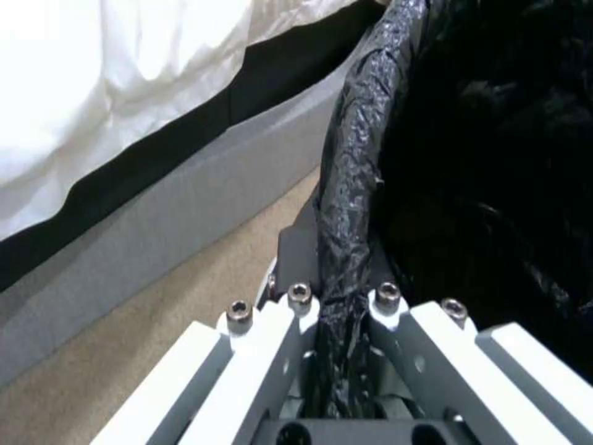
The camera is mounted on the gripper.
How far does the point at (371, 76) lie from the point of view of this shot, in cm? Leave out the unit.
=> 13.1
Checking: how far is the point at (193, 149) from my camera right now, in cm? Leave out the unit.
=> 51.8
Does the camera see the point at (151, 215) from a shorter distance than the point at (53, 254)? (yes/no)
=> No
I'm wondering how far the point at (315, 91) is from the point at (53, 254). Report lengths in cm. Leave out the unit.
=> 58.2
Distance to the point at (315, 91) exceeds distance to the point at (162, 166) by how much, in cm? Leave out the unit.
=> 27.5
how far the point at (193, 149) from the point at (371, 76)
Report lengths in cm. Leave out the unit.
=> 44.2
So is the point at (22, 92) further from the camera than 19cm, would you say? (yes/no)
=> Yes
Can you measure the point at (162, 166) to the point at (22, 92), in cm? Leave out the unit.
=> 24.0
